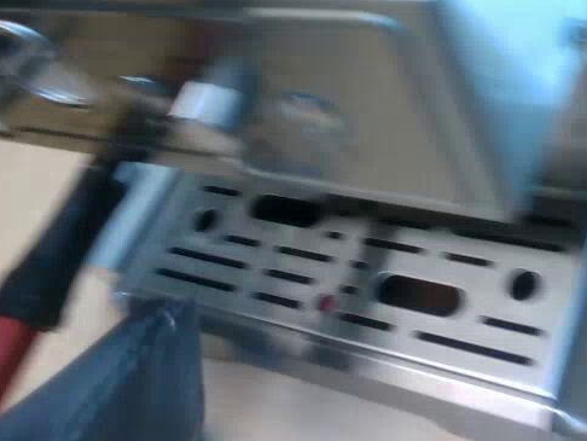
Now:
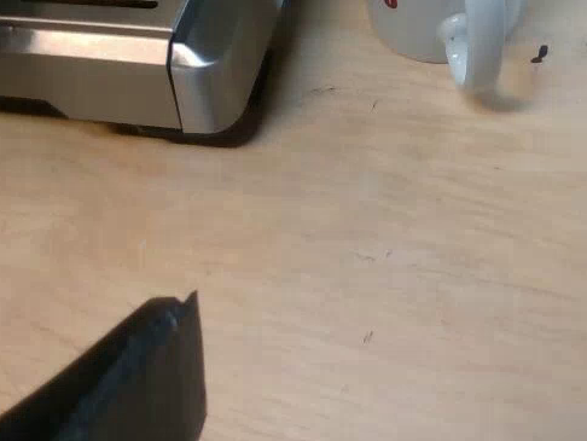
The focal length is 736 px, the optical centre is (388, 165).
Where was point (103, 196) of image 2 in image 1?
out of view
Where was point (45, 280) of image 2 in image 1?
out of view
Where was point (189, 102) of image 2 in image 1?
out of view
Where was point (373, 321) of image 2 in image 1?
out of view
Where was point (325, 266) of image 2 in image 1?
out of view
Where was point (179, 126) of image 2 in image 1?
out of view
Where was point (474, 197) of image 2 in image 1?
out of view
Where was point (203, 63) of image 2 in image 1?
[579, 434]
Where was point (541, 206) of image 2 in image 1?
out of view
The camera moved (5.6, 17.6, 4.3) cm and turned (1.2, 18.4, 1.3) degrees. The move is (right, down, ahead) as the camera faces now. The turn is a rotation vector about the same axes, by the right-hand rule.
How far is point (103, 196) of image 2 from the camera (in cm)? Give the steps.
Match in image 1: out of view, so can't triangulate
Depth ≈ 34.0 cm
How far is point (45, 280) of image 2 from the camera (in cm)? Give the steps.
Match in image 1: out of view, so can't triangulate
Depth ≈ 31.7 cm
